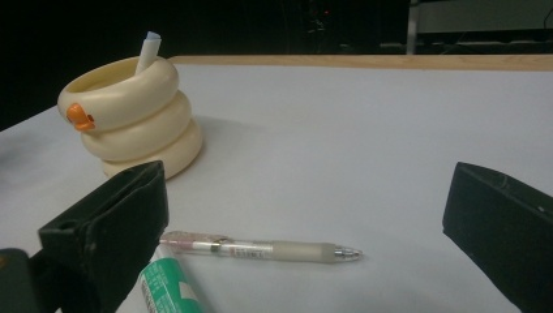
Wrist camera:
How far is the glue stick near (171, 288) from the spot at (341, 153)? 17.0 centimeters
What's the distance from my viewpoint to the spot at (31, 26)? 57.4 centimeters
Find the distance between the spot at (277, 209) and the camera. 21.7 centimeters
